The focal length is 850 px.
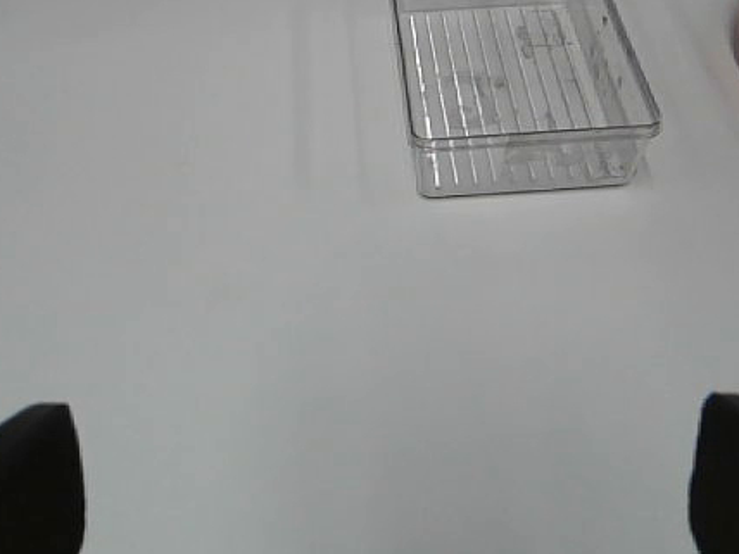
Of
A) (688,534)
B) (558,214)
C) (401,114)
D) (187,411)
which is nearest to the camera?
(688,534)

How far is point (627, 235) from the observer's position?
45.8 centimetres

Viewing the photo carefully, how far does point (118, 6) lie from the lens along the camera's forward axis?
1.951 feet

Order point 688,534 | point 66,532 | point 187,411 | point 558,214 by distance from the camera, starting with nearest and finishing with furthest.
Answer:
1. point 66,532
2. point 688,534
3. point 187,411
4. point 558,214

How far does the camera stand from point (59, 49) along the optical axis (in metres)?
0.566

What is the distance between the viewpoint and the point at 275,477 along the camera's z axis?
379 mm

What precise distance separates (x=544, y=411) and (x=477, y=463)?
42mm

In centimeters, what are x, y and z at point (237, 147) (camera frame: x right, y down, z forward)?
(-7.9, -7.7, 50.6)

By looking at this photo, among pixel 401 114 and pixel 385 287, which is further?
pixel 401 114

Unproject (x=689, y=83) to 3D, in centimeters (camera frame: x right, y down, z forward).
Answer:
(20.2, -12.2, 53.1)

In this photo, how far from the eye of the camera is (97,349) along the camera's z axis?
0.422 m

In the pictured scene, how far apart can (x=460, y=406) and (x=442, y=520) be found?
0.055 meters

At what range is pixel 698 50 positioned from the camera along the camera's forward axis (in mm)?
551

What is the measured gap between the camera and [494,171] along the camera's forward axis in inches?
18.41

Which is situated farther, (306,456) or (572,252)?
(572,252)

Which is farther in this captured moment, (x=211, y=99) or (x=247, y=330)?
(x=211, y=99)

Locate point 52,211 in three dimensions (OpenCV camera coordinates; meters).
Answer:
(-0.176, -0.037, 0.478)

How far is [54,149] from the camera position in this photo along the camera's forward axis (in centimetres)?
50.8

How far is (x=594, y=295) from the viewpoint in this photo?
434 mm

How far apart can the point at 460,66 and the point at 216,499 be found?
0.315 metres

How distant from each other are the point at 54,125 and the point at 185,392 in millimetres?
214

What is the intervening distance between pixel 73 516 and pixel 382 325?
310 mm

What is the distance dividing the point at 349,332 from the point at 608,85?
226 millimetres
